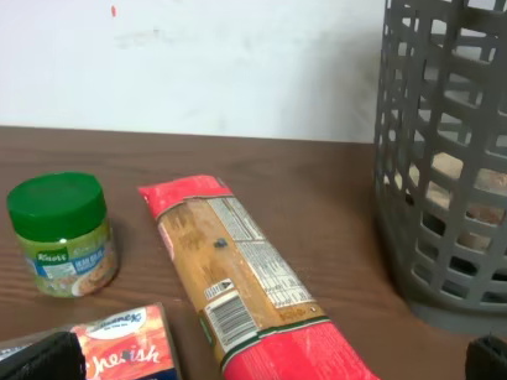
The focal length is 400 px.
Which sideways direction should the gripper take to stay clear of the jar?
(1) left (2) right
(2)
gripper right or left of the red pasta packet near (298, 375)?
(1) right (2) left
(2)
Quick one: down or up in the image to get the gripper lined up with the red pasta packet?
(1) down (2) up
(1)
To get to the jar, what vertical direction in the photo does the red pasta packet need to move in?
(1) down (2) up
(2)
